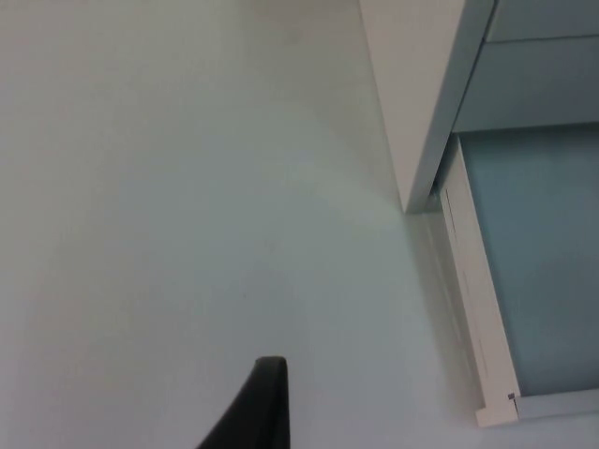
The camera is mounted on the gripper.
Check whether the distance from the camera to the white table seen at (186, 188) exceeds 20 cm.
yes
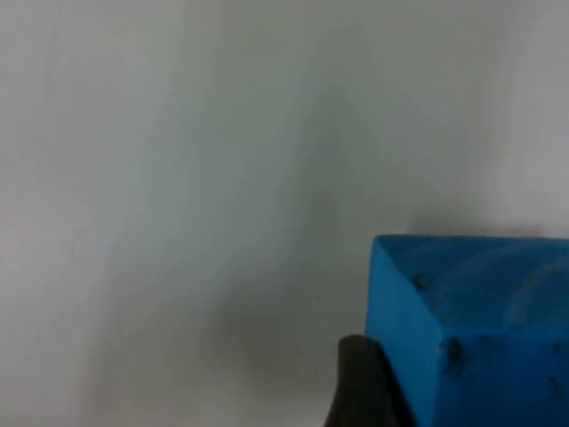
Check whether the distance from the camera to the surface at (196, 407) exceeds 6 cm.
yes
